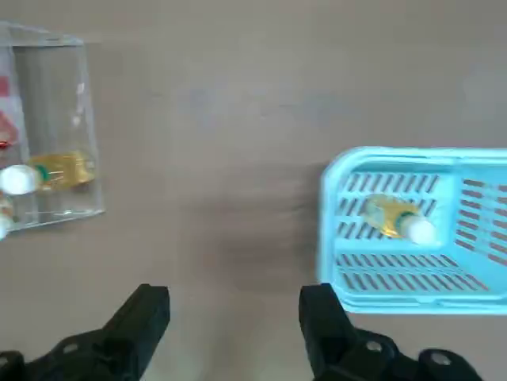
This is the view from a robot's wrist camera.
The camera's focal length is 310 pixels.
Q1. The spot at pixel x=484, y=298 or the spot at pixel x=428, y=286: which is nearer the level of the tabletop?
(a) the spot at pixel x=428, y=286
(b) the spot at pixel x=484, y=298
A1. (a) the spot at pixel x=428, y=286

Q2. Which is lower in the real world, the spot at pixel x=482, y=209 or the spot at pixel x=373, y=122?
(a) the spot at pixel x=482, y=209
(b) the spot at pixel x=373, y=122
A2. (b) the spot at pixel x=373, y=122

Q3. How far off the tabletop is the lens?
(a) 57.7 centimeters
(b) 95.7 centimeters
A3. (a) 57.7 centimeters

